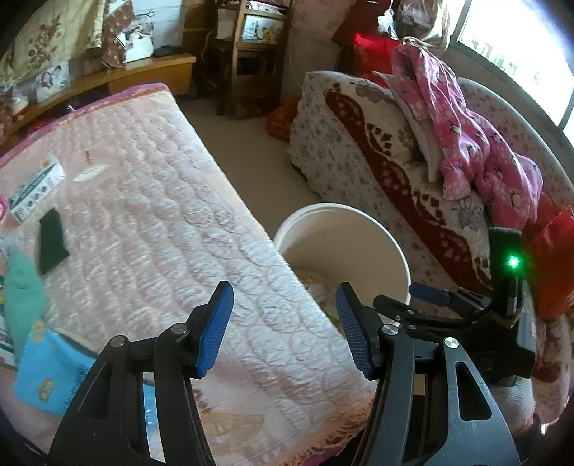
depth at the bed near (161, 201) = 237 mm
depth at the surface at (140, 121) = 336 mm
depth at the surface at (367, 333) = 74 mm
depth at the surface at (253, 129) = 1214 mm
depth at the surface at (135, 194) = 235 mm
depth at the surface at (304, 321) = 196 mm
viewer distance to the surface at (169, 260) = 200 mm
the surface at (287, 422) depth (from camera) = 135 mm
